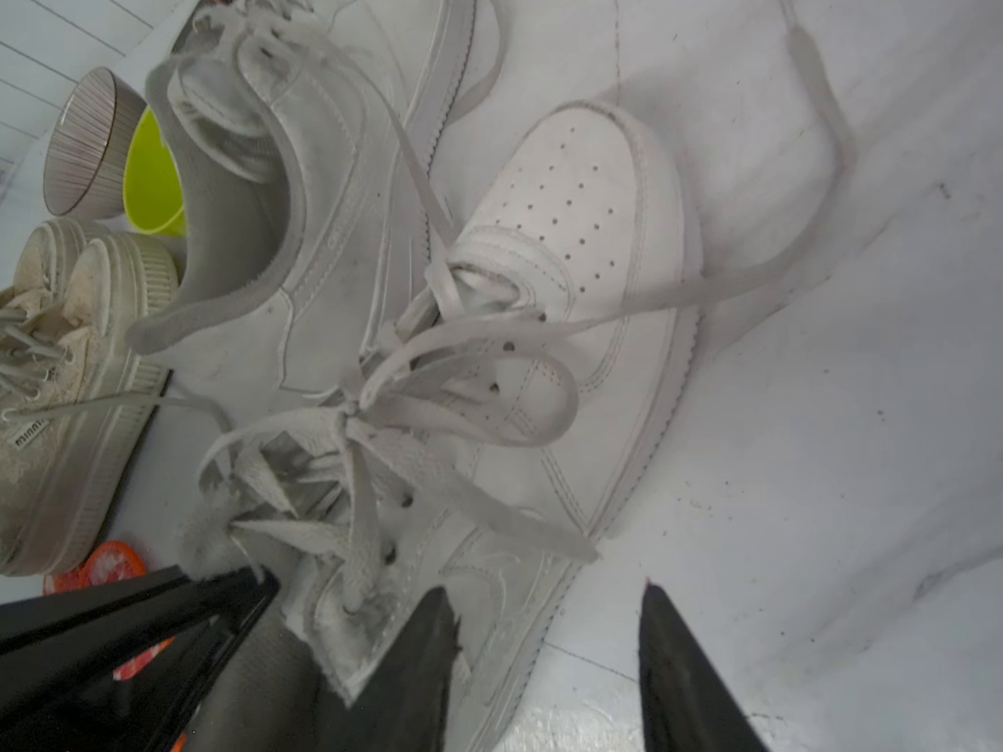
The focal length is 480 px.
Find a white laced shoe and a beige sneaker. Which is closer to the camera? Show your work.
White laced shoe: pixel (446, 423), depth ≈ 15.3 cm
Beige sneaker: pixel (13, 511), depth ≈ 32.8 cm
Comparison: 15.3 < 32.8
Closer to the camera: white laced shoe
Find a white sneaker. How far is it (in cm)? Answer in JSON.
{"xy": [305, 110], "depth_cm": 19.0}
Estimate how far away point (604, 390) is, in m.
0.169
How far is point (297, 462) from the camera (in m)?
0.142
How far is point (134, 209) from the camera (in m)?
0.338
